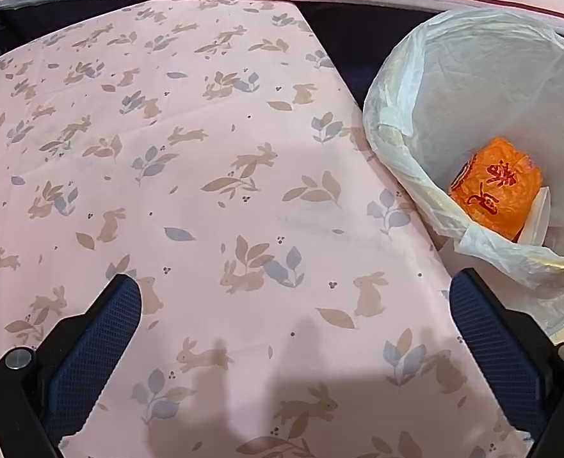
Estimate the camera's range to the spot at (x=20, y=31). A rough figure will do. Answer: 0.62 meters
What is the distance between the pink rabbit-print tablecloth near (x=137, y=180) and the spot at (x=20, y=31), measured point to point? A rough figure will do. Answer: 0.69 meters
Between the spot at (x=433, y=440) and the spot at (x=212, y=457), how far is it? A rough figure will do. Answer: 0.10 meters
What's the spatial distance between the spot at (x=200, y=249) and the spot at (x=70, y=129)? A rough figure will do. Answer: 0.17 meters
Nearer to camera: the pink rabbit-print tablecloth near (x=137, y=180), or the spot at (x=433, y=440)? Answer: the spot at (x=433, y=440)
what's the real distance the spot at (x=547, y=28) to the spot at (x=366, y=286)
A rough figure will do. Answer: 0.30 meters
